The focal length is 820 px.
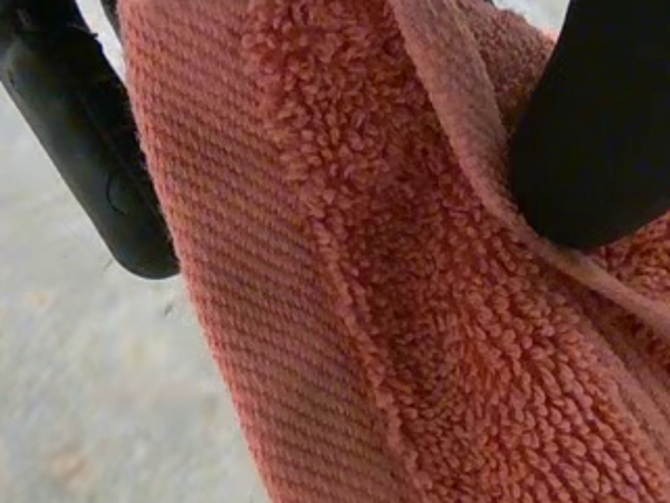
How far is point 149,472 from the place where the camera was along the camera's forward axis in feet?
2.08

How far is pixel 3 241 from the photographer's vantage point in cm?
63.7

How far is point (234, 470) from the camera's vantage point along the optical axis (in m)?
0.65

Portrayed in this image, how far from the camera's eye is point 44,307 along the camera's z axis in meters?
0.64

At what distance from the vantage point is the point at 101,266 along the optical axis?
2.130ft

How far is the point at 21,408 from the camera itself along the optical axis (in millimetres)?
624

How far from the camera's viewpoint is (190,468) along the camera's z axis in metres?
0.64
